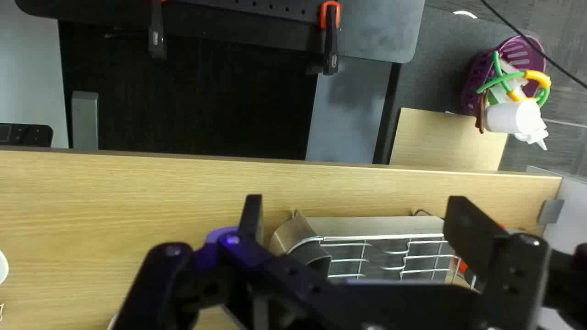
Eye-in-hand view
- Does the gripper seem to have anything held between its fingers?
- No, the gripper's fingers are spread wide apart and don't appear to be holding anything.
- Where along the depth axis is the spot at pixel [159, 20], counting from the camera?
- 21.1 inches
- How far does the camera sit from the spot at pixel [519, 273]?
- 3.6 inches
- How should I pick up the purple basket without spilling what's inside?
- Hold it by the rim and keep it upright.
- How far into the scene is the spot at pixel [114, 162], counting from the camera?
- 18.5 inches
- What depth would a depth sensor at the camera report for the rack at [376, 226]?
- 20.4 inches
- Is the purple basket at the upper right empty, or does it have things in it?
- The purple basket has several items in it.
